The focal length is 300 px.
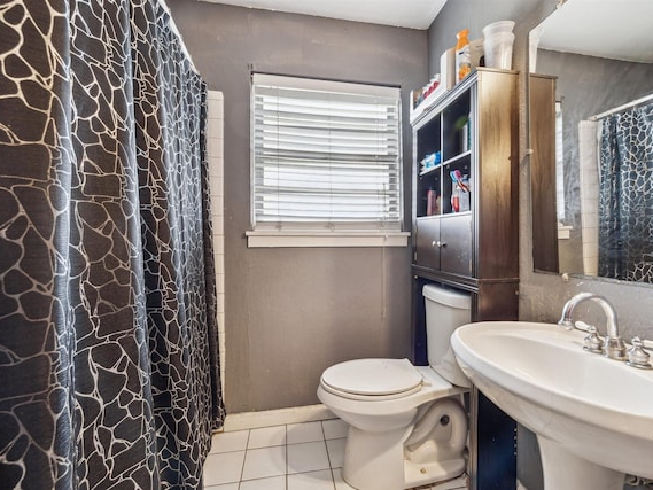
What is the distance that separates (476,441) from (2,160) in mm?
1525

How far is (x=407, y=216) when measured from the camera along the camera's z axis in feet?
5.97

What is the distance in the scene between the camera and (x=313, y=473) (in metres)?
1.35

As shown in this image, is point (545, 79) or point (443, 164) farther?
point (443, 164)

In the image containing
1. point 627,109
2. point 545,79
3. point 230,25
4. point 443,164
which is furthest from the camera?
point 230,25

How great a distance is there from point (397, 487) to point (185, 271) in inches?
48.4

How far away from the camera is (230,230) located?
5.53 ft

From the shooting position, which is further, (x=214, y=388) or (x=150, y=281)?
(x=214, y=388)

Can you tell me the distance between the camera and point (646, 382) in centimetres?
62

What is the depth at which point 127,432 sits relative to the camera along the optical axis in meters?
0.68

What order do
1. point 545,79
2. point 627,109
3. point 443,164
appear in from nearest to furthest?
point 627,109 → point 545,79 → point 443,164

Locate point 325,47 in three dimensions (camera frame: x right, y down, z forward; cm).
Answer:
(0, -113, 172)

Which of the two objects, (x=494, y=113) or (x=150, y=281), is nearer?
(x=150, y=281)

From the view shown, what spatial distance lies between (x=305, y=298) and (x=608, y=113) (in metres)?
1.46

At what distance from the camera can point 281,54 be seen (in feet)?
5.56

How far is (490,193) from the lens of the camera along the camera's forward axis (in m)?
1.10

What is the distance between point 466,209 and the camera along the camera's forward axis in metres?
1.23

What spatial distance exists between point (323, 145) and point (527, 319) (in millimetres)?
1328

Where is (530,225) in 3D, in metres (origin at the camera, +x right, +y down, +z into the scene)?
(0.76, -0.07, 1.08)

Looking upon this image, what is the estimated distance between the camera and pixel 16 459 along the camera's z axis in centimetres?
45

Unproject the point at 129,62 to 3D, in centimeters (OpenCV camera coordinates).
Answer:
(-49, -46, 76)

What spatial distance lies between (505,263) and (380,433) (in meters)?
0.86

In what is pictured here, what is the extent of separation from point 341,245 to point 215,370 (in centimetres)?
92
